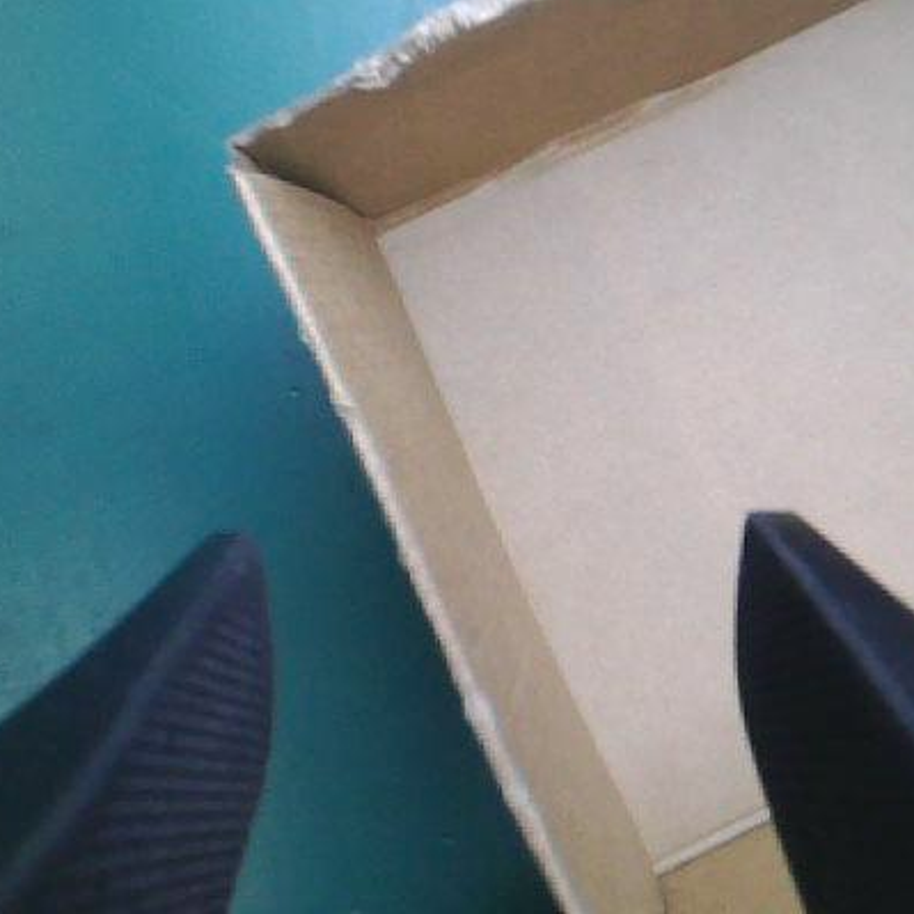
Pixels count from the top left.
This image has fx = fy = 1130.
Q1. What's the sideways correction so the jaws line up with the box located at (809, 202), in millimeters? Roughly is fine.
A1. right by 85

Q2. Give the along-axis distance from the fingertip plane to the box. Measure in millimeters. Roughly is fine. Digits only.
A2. 187

